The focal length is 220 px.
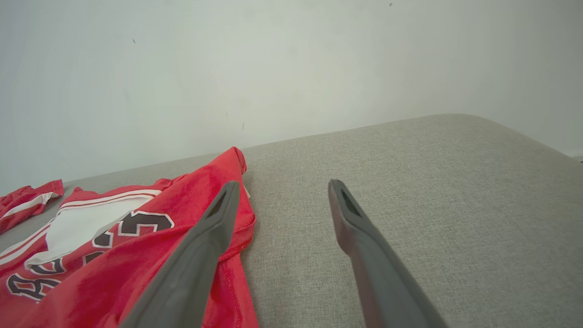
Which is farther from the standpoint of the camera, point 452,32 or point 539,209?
point 452,32

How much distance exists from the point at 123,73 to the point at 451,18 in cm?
74.1

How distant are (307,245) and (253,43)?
1.470 feet

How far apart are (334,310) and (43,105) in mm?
823

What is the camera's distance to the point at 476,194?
0.222 m

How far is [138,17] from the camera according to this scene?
46.0cm

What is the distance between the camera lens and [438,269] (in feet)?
0.549

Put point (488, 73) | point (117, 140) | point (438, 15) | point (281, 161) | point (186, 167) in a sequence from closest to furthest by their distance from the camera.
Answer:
point (281, 161) → point (186, 167) → point (438, 15) → point (488, 73) → point (117, 140)

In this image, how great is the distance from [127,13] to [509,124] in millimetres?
948

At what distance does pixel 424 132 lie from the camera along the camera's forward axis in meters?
0.358

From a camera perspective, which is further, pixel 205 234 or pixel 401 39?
pixel 401 39

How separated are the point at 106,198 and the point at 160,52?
1.175ft

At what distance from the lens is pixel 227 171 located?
242 mm

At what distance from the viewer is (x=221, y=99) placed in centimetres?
54.1

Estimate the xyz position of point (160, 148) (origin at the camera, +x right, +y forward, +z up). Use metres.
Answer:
(-0.357, 0.604, 0.042)

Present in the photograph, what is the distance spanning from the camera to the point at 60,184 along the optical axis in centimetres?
42.8

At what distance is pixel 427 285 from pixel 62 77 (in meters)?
0.805

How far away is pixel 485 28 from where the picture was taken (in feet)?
1.504

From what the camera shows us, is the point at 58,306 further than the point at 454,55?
No

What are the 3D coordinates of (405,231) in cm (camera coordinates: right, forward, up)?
(10.2, 19.9, -6.1)

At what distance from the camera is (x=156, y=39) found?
479 mm

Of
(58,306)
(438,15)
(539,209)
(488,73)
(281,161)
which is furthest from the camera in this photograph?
(488,73)

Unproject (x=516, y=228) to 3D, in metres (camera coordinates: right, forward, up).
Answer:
(0.193, 0.183, -0.056)
